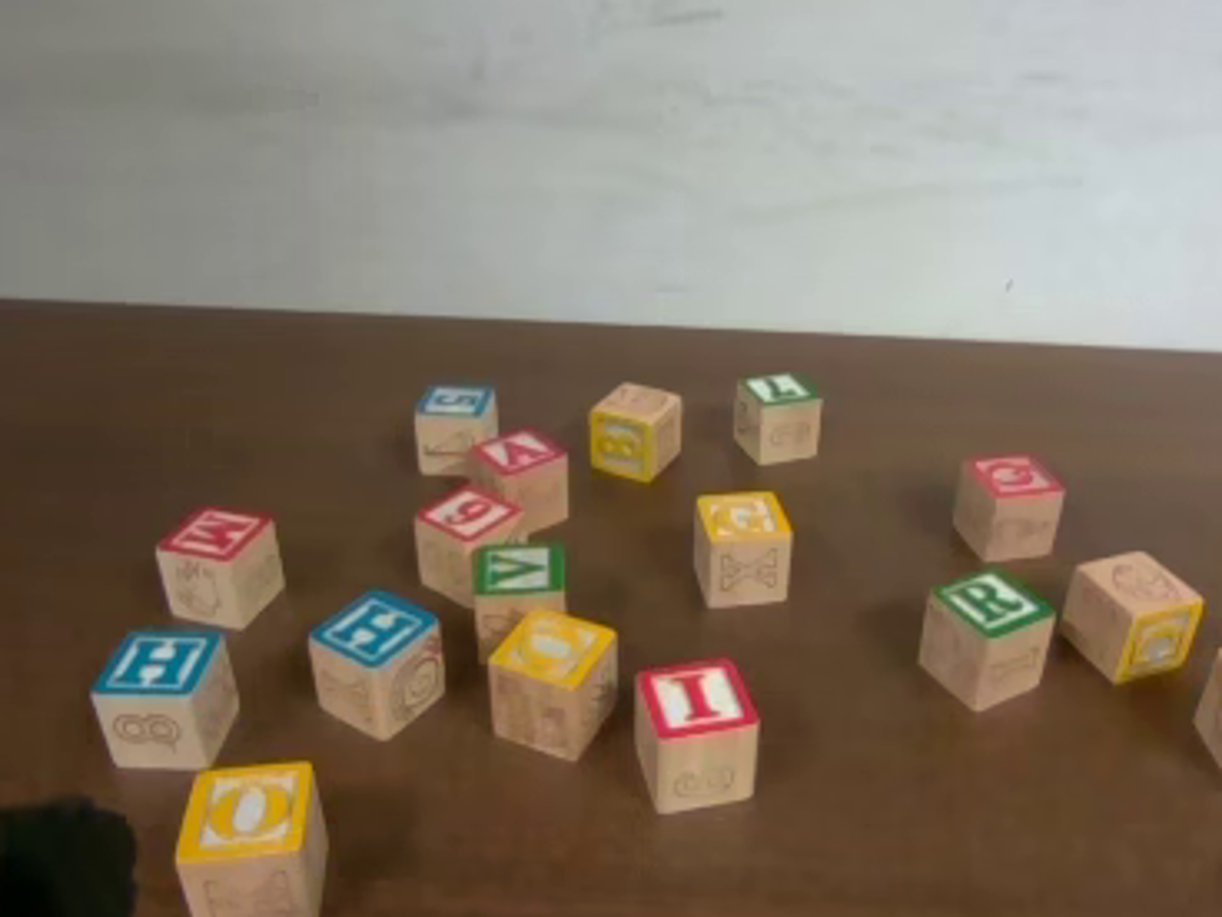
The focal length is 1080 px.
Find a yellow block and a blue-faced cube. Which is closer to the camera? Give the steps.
Yellow block: pixel (247, 809), depth ≈ 27.7 cm
Blue-faced cube: pixel (167, 686), depth ≈ 31.6 cm
Comparison: 27.7 < 31.6
Closer to the camera: yellow block
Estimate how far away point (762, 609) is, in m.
0.397
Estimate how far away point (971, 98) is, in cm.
55.4
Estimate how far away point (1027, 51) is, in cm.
54.1
